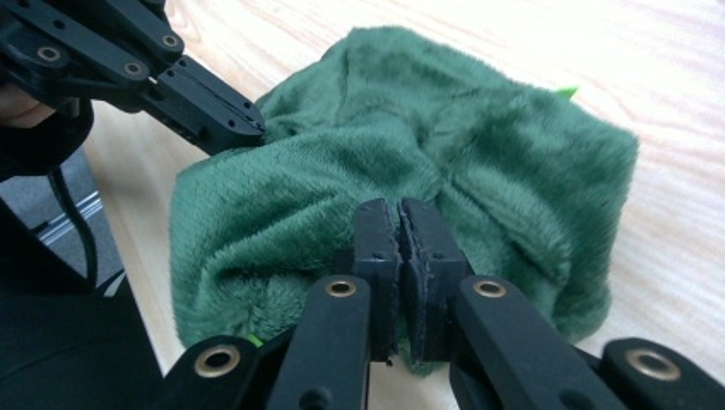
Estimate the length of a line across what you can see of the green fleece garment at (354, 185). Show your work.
True size ≈ 13.8 cm
Opposite edges: (174, 188), (627, 182)
Apparent size = √((627 - 174)² + (188 - 182)²) = 453 px
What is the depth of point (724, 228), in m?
0.15
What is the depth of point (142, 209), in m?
0.23
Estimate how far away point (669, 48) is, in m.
0.20
